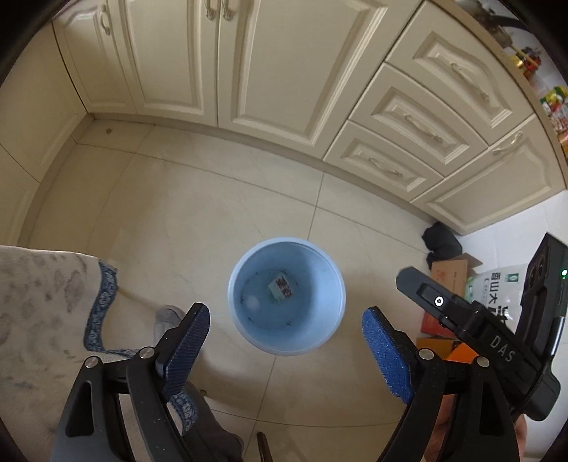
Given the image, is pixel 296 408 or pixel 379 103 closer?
pixel 379 103

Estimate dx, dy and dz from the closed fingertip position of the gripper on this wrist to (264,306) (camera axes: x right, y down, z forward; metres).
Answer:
(-0.062, 0.131, 0.507)

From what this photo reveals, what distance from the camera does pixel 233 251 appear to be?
721mm

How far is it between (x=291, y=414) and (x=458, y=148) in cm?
100.8

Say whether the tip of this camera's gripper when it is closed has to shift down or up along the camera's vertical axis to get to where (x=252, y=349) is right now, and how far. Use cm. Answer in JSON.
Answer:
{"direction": "down", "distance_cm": 27.5}

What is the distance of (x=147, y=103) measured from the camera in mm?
644

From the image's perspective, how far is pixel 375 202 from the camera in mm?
881

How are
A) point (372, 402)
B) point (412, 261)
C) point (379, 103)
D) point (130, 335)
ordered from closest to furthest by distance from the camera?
point (379, 103), point (130, 335), point (372, 402), point (412, 261)

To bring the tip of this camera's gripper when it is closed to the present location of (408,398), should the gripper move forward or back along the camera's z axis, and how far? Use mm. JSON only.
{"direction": "back", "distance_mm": 70}

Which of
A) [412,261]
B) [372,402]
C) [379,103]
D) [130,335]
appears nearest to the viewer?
[379,103]

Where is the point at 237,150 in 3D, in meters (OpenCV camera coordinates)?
(-0.189, -0.383, 0.815)

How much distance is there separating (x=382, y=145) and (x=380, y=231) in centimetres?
35.2

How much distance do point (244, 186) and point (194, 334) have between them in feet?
2.436

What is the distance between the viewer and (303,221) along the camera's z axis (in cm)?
79.6

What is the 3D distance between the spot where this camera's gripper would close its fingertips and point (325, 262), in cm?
38.9

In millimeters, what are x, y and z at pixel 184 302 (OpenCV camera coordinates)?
(-315, 167, 649)

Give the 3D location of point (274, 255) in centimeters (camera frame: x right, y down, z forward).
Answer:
(-2.8, 1.6, 58.2)

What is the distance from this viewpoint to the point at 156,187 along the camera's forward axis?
2.362ft

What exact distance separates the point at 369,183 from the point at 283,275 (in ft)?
1.680

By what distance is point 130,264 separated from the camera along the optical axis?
0.637 m

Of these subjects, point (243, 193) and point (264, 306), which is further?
point (243, 193)

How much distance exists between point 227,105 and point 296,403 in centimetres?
101.3

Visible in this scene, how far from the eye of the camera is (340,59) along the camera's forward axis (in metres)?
0.398

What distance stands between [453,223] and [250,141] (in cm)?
95.0

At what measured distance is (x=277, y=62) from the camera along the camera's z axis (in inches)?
17.72

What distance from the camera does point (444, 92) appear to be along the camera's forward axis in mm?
361

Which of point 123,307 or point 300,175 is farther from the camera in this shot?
point 300,175
